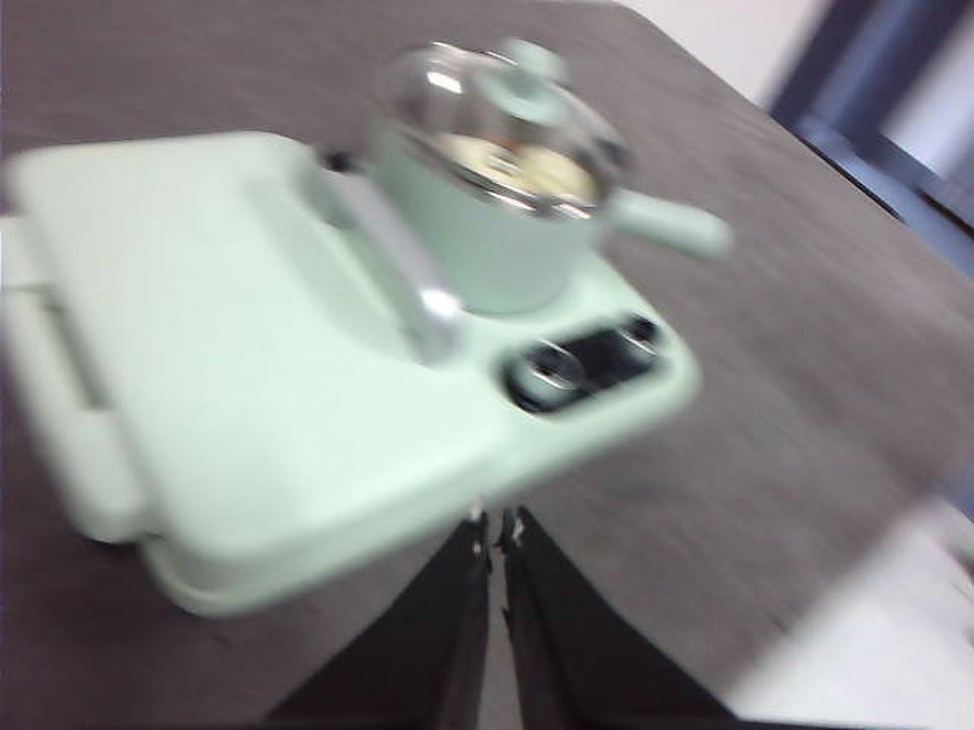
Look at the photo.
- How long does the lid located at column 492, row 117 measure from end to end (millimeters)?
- Around 156mm, longest side.
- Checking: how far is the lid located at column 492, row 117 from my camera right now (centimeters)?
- Around 39.8cm.
